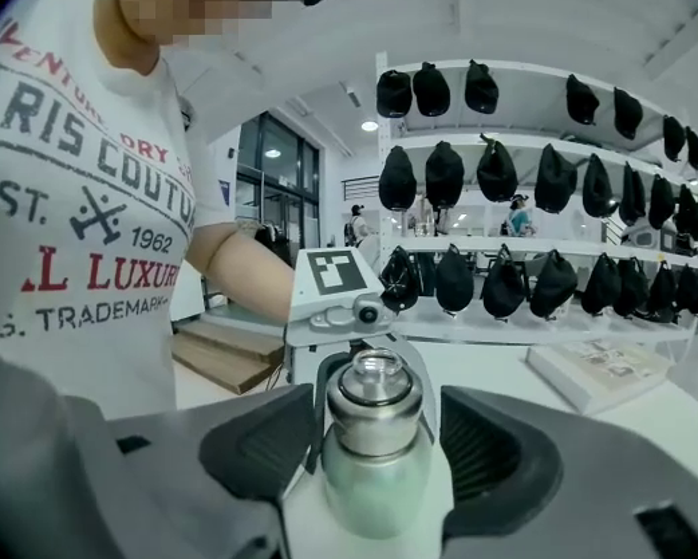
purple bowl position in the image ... Purple bowl not visible
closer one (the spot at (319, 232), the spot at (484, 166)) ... spot at (484, 166)
